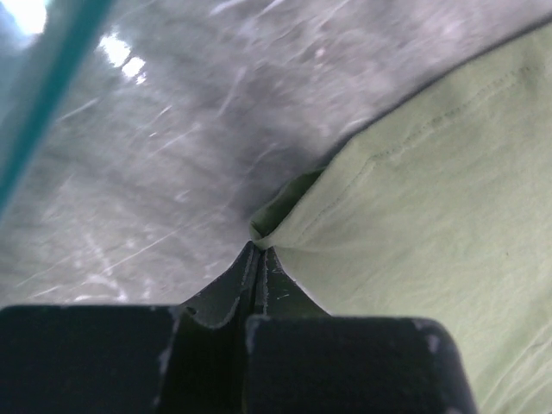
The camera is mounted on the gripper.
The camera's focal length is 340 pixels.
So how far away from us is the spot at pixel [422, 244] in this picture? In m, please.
It's about 0.185 metres away.

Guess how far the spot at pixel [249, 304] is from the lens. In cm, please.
Around 8.5 centimetres.

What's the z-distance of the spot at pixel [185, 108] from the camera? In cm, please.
It's roughly 12.3 centimetres from the lens.

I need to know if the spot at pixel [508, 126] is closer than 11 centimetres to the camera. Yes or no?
No

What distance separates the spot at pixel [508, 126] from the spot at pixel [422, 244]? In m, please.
Looks like 0.071 metres.

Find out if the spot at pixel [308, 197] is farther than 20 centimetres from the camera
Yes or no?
No

